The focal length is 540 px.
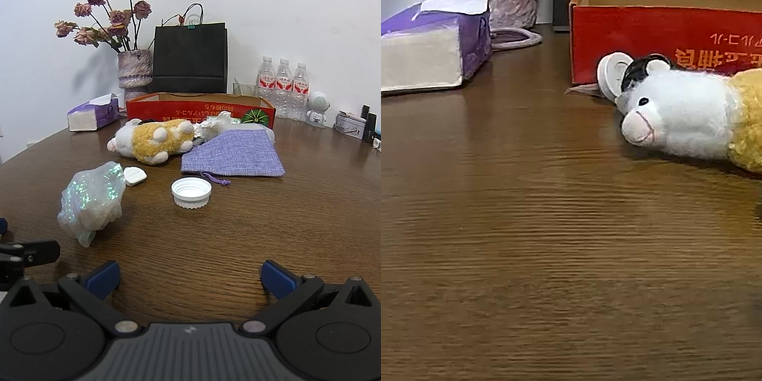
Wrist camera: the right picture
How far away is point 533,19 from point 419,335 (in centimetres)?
66.5

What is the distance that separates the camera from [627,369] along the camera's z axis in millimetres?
175

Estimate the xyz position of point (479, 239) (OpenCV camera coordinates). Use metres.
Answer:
(-0.044, 0.022, 0.256)

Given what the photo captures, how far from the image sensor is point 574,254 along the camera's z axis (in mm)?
239

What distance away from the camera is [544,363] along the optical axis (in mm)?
180

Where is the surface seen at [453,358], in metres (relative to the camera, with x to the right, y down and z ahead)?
(-0.044, 0.058, 0.186)

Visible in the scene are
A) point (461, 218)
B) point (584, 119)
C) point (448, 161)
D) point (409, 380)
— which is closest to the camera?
point (409, 380)

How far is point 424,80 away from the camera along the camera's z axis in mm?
493

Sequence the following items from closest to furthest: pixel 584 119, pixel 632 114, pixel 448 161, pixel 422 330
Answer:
pixel 422 330, pixel 632 114, pixel 448 161, pixel 584 119

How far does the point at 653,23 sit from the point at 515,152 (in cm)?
18.0

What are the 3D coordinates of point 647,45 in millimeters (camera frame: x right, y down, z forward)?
(61, -124, 452)

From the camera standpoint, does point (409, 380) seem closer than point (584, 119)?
Yes

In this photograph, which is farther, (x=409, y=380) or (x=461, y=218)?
(x=461, y=218)

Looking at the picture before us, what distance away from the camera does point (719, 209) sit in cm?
26.8

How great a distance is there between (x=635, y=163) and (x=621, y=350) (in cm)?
15.7

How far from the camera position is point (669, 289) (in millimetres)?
212

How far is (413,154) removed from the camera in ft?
1.181

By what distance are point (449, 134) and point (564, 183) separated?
0.417ft

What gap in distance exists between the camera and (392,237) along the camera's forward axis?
0.264m

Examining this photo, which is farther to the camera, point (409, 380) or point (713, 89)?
point (713, 89)

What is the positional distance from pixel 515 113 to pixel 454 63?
108mm

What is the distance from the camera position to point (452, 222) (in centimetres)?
27.4

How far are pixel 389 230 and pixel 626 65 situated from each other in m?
0.232
